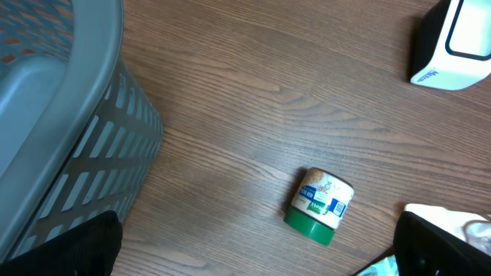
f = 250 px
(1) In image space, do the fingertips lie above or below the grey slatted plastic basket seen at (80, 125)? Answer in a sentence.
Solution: The fingertips appear below the grey slatted plastic basket seen at (80, 125) in the frame.
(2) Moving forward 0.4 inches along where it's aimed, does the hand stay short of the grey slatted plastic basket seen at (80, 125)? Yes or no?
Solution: yes
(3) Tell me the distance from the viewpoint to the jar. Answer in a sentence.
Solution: The photo places the jar at a depth of 12.2 inches.
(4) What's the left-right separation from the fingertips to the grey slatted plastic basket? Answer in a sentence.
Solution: Seen from the wrist camera, the grey slatted plastic basket is offset from the fingertips by 2.6 inches to the left.
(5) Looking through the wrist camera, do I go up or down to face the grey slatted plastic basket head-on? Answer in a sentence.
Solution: For pointing at the grey slatted plastic basket, the required shift in the wrist image is up.
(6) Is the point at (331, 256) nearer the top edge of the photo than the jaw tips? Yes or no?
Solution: No.
